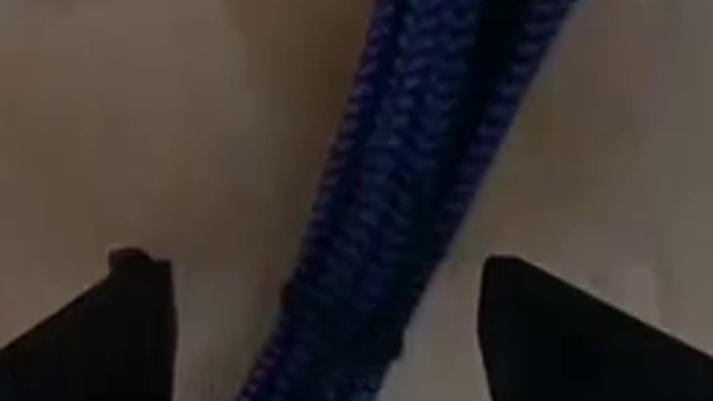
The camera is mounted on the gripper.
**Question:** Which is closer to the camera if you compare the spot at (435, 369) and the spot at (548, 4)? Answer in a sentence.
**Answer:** Out of the spot at (435, 369) and the spot at (548, 4), closest to the camera is the spot at (548, 4).

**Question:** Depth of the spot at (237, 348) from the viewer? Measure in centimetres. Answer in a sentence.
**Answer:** In camera coordinates, the spot at (237, 348) has a depth of 12.9 centimeters.

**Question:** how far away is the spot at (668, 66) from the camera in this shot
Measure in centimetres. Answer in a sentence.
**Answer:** Seen from the camera, the spot at (668, 66) lies at a depth of 12.7 centimeters.

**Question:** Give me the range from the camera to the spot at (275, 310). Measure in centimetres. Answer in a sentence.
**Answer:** The camera is separated from the spot at (275, 310) by 12.8 centimeters.

